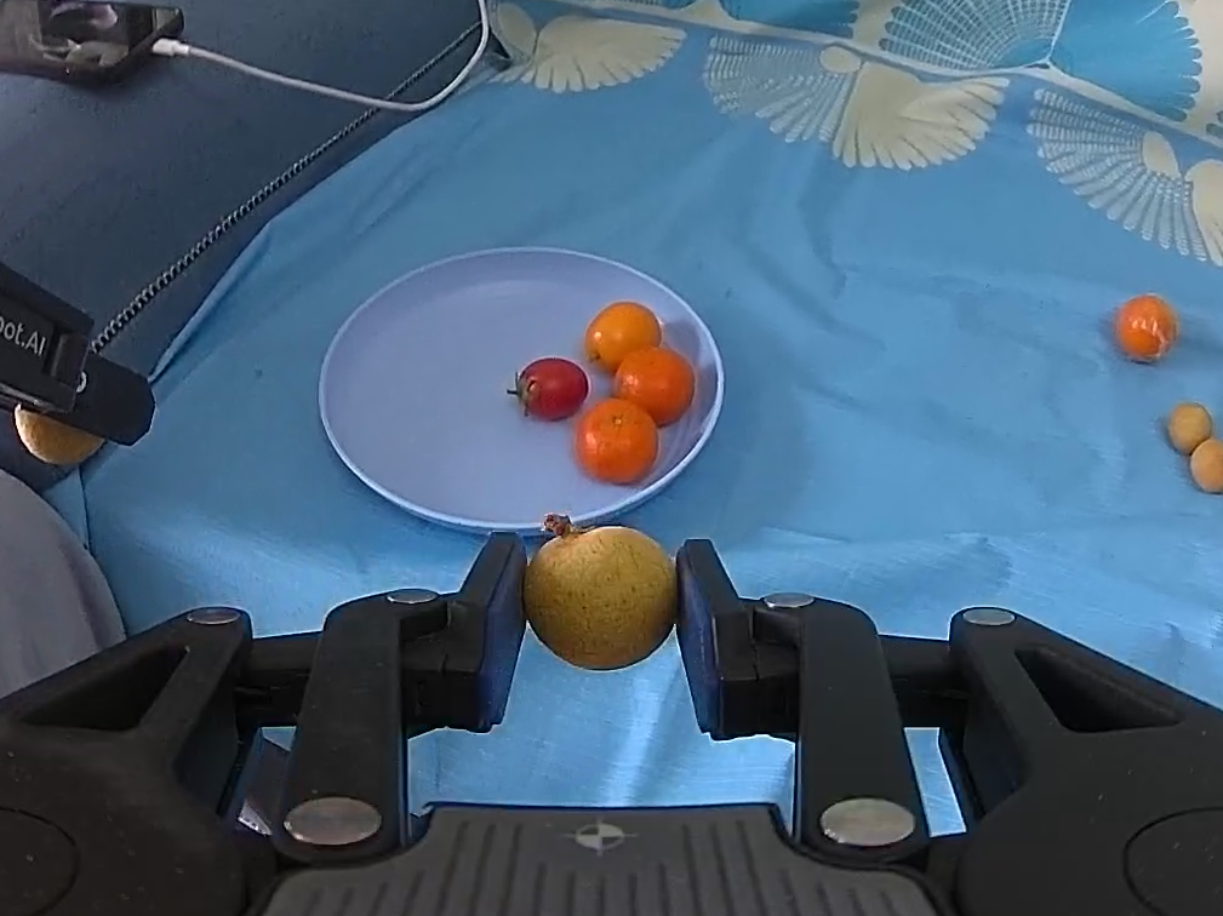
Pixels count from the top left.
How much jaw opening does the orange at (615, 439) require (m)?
I'd estimate 0.04 m.
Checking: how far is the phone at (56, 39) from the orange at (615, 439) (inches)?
About 15 in apart.
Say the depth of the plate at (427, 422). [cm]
It's roughly 44 cm from the lens.
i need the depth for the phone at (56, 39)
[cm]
That's 43 cm.
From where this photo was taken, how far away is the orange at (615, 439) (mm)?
Its depth is about 401 mm.
